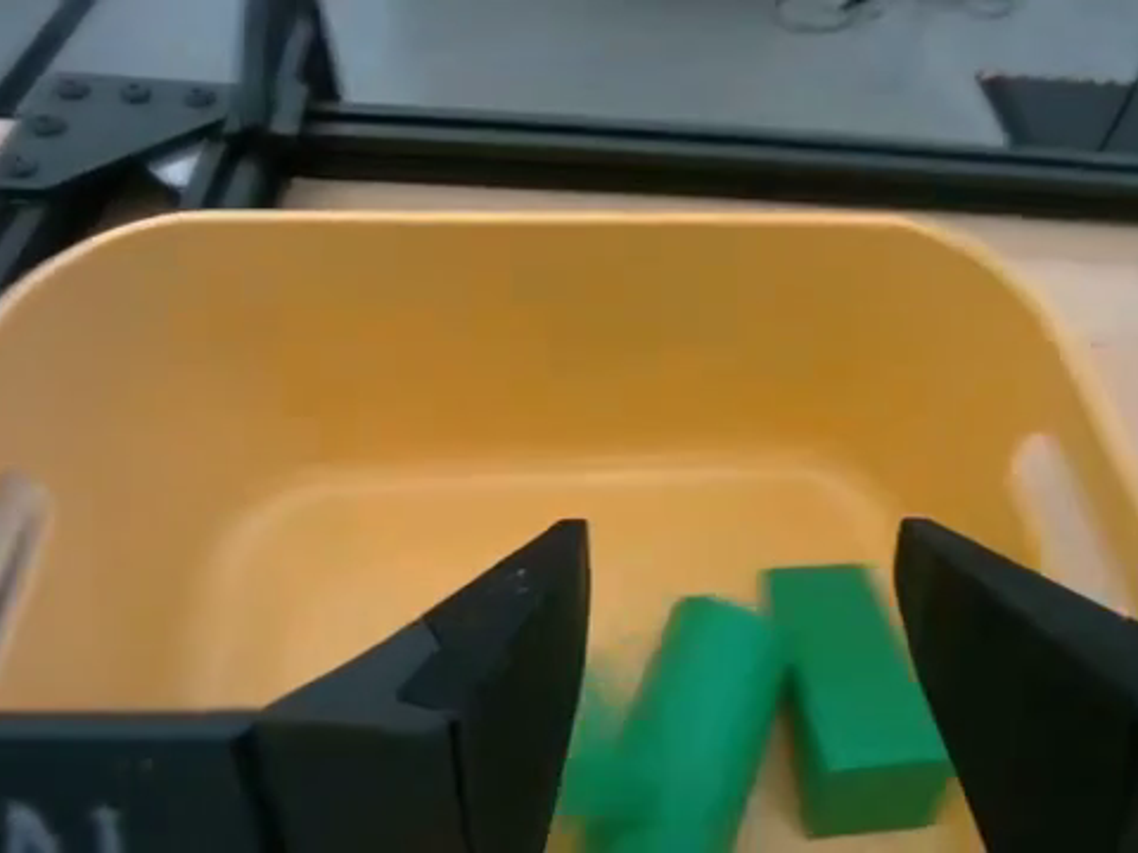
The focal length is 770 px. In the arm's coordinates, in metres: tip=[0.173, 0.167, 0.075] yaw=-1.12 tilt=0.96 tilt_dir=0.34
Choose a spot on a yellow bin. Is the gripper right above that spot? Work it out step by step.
Yellow bin: at (496, 377)
Where the gripper would land: (671, 700)
Error right in the image ≈ -0.045 m
Error up in the image ≈ 0.075 m
Image right, in the arm's axes = (cos(yaw), sin(yaw)) = (cos(-1.12), sin(-1.12)) = (0.436, -0.900)
Image up, in the arm's axes = (-sin(yaw), cos(yaw)) = (0.900, 0.436)
Move = error right × image right + error up × image up = -0.045 × (0.436, -0.900) + 0.075 × (0.900, 0.436) = (0.048, 0.073) m
Goal = tip + move = (0.173, 0.167) + (0.048, 0.073) = (0.221, 0.240) m
Length of the move = √(0.048² + 0.073²) = 0.087 m
Lined up (within 0.02 m)? 0.087 ≥ 0.02, so no
